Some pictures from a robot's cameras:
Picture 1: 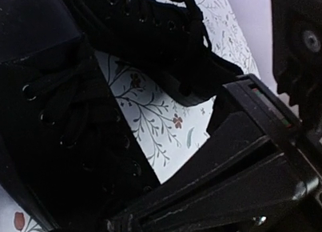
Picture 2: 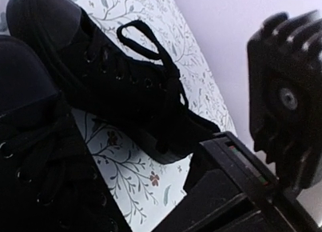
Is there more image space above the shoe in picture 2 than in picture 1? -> Yes
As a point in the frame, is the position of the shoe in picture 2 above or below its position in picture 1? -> Below
